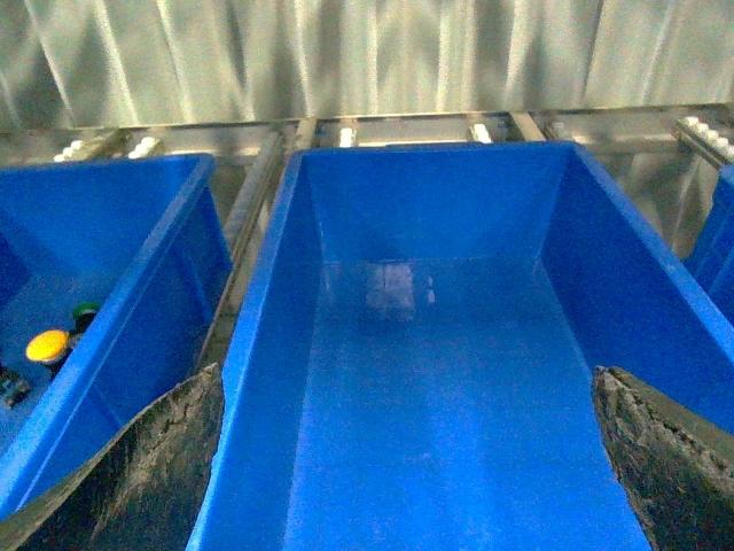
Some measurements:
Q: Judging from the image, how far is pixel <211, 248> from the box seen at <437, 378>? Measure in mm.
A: 326
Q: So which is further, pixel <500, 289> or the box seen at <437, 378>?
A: pixel <500, 289>
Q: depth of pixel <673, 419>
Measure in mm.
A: 77
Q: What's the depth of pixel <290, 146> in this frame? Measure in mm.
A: 1058
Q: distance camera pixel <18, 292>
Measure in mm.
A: 656
